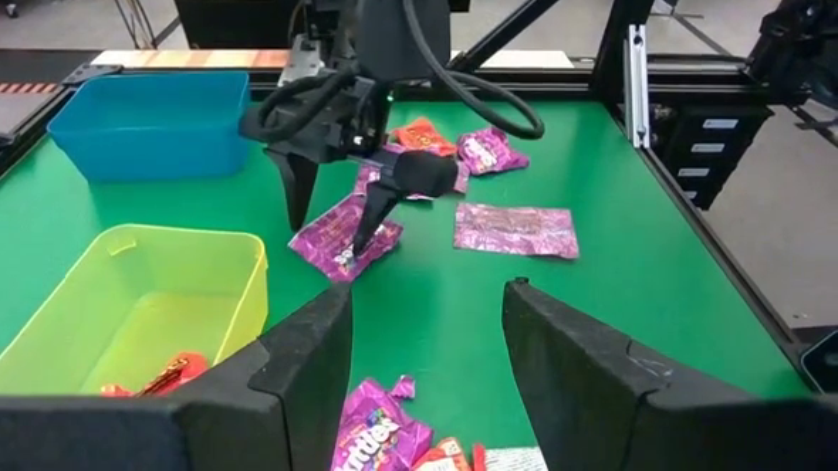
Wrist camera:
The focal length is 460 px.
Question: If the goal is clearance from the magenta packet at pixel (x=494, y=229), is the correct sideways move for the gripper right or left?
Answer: Left.

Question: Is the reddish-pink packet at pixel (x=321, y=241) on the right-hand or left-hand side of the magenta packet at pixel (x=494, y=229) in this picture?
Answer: Left.

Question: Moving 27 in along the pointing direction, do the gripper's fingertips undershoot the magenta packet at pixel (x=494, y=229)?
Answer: No.

